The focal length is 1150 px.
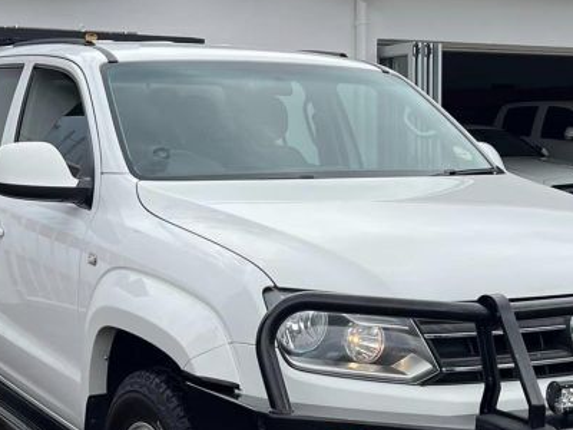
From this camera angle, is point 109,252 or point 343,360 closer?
point 343,360

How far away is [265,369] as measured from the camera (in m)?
3.05

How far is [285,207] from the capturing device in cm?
381

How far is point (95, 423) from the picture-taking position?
3943mm

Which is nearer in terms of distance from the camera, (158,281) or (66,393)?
(158,281)

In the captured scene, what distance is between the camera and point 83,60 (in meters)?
4.65

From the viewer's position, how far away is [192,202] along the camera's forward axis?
3.81 metres

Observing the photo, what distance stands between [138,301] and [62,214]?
806mm

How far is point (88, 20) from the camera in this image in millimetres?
9656

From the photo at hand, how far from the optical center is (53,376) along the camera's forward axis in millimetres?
4418

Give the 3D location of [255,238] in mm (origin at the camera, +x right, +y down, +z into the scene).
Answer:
(-92, 72, 3452)

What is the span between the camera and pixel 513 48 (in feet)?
39.1

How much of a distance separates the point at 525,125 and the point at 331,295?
38.7 ft

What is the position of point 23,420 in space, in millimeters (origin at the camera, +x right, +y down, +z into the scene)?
(-1106, 865, 4819)

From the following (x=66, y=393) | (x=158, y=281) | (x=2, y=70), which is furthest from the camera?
(x=2, y=70)

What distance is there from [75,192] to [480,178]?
64.5 inches

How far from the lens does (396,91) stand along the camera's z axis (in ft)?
17.3

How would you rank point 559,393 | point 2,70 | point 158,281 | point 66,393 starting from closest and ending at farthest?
point 559,393
point 158,281
point 66,393
point 2,70

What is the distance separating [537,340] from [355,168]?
149 cm

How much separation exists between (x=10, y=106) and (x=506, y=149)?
905cm

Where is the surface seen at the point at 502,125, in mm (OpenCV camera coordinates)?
(2702, -1119, 14406)

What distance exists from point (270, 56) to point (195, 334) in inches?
79.3

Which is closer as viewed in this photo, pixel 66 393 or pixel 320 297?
pixel 320 297
